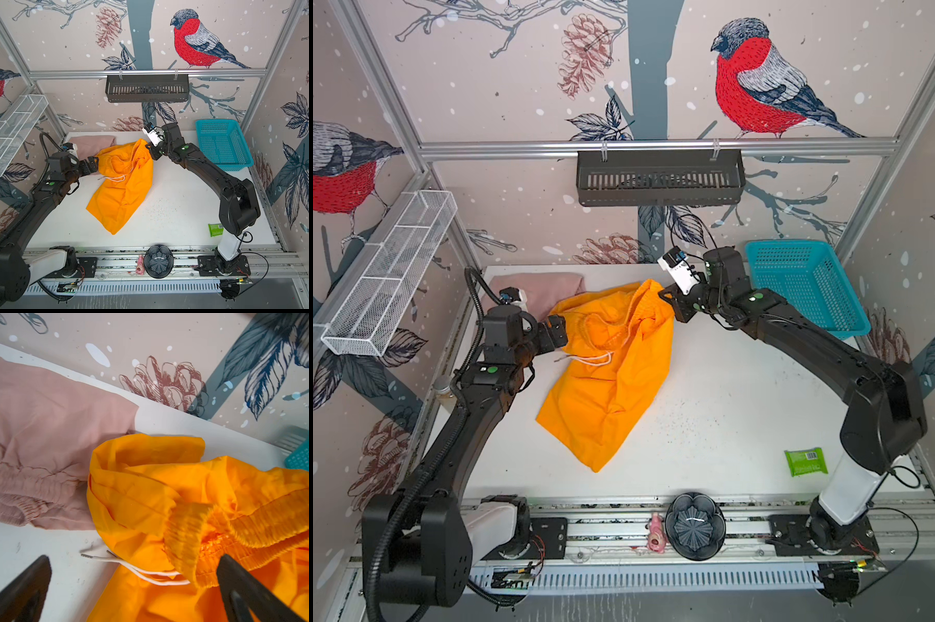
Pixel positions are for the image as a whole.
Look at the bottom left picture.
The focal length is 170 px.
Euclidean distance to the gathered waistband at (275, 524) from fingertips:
18 cm.
